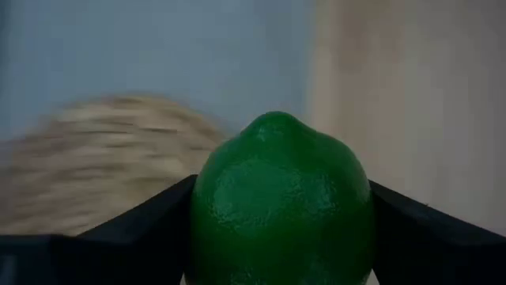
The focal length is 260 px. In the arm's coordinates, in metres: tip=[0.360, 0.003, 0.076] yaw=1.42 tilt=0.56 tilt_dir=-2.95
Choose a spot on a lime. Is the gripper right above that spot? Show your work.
Lime: pixel (281, 207)
Where the gripper would land: (278, 189)
Error right in the image ≈ 0.007 m
Error up in the image ≈ -0.004 m
Image right, in the arm's axes = (cos(yaw), sin(yaw)) = (cos(1.42), sin(1.42)) = (0.150, 0.989)
Image up, in the arm's axes = (-sin(yaw), cos(yaw)) = (-0.989, 0.150)
Move = error right × image right + error up × image up = 0.007 × (0.150, 0.989) + (-0.004) × (-0.989, 0.150) = (0.005, 0.006) m
Target = tip + move = (0.360, 0.003) + (0.005, 0.006) = (0.365, 0.009) m
Distance to move = √(0.005² + 0.006²) = 0.008 m
Lined up (within 0.02 m)? 0.008 < 0.02, so yes
